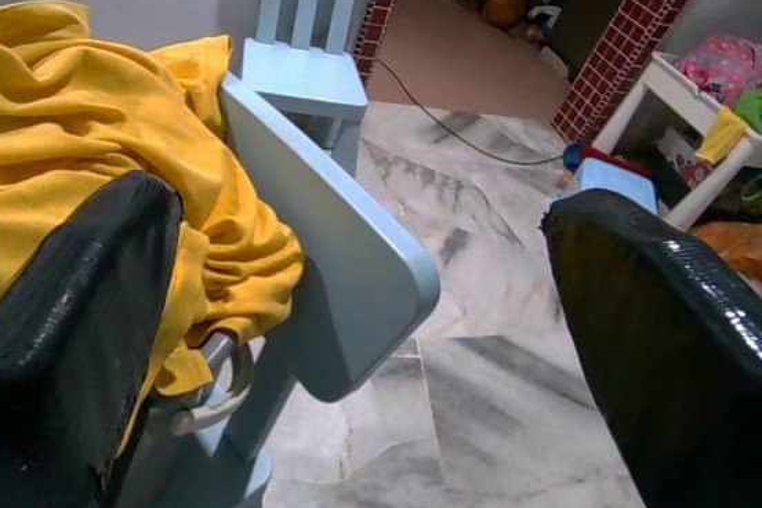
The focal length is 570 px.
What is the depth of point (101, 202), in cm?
8.2
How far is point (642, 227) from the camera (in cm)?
7.8
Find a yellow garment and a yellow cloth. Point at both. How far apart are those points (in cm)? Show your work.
Yellow garment: at (726, 130), depth ≈ 145.2 cm
Yellow cloth: at (11, 115), depth ≈ 33.7 cm
Offset in the image plane ≈ 124.3 cm
Depth offset = 145.2 − 33.7 = 111.5 cm
Total distance = √(offset in the image plane² + depth offset²) = √(124.3² + 111.5²) = 167.0 cm
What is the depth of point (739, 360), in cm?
6.0
